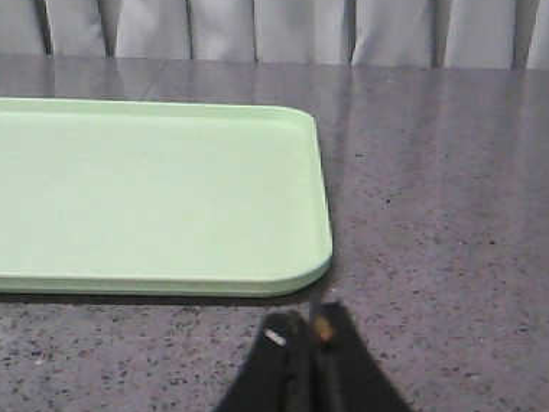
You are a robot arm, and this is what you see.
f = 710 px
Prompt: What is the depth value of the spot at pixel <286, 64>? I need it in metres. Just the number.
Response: 0.727

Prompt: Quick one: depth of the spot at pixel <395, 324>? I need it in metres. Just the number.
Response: 0.300

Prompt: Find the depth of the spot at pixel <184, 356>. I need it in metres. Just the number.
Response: 0.279

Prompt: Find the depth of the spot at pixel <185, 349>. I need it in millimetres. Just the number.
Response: 282

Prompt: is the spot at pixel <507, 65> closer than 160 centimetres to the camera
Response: yes

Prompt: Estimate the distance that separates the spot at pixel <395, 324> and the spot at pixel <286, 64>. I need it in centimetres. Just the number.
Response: 47.1

